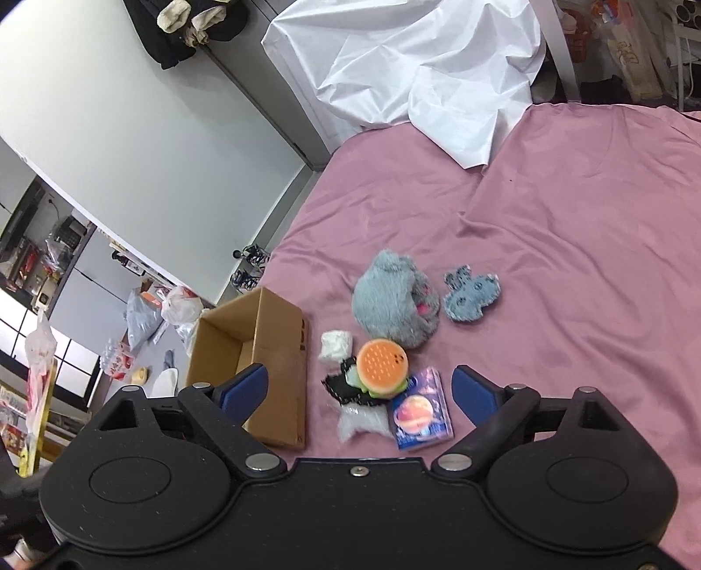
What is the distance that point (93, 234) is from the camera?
69.08 inches

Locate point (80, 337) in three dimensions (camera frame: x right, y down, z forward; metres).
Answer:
(-2.069, 0.359, 1.753)

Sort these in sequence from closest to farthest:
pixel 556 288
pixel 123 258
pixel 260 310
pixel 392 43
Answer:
pixel 556 288 → pixel 260 310 → pixel 392 43 → pixel 123 258

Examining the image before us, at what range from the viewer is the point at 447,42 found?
0.522m

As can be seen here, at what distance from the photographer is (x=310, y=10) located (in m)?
0.565

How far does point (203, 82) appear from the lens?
1171 mm

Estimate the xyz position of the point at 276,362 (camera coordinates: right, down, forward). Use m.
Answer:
(-0.096, 0.086, 0.369)

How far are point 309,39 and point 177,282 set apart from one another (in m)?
1.178

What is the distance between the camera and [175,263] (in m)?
1.266

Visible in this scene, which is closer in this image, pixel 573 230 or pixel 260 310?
pixel 573 230

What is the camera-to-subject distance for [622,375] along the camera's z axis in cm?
19.8

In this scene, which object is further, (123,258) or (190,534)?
(123,258)

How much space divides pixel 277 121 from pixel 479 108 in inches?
50.85

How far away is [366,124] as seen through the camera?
64.5 cm

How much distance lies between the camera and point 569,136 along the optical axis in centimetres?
34.8

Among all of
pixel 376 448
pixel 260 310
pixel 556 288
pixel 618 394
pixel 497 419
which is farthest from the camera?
pixel 260 310

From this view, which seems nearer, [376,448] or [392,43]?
[376,448]

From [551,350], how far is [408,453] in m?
0.163

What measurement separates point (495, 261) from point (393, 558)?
343 mm

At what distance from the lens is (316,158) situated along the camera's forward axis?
1.642 meters

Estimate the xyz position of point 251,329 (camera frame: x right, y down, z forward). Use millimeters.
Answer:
(-165, 61, 480)

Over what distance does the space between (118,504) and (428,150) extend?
1.844 feet

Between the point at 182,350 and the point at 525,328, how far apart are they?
167.6cm
